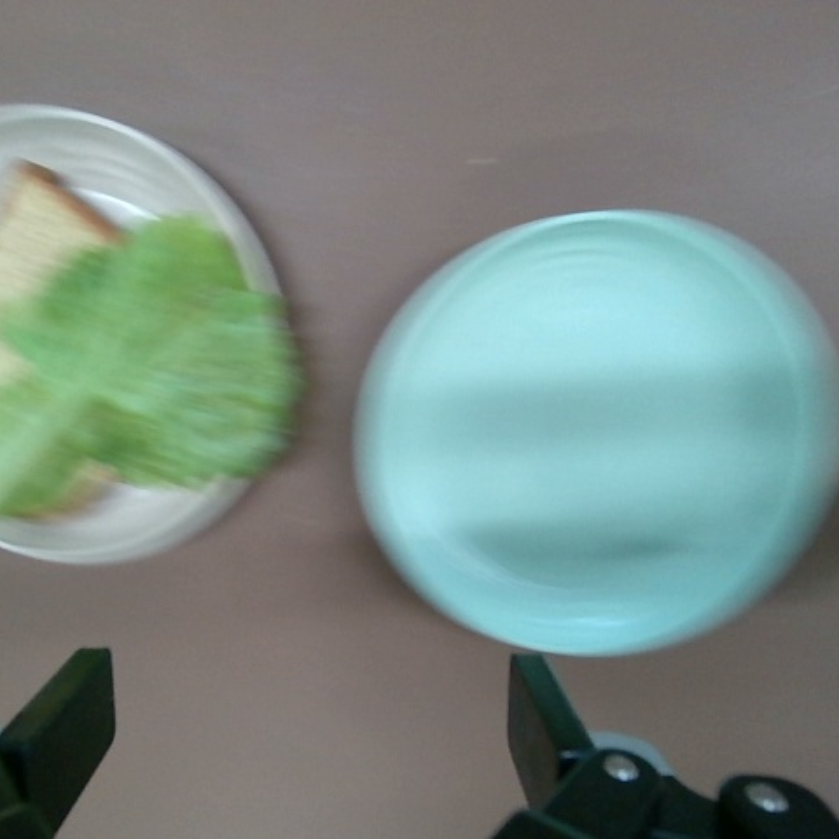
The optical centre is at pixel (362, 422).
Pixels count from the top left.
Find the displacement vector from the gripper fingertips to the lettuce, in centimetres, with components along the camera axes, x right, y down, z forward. (-7.4, -7.9, 12.3)
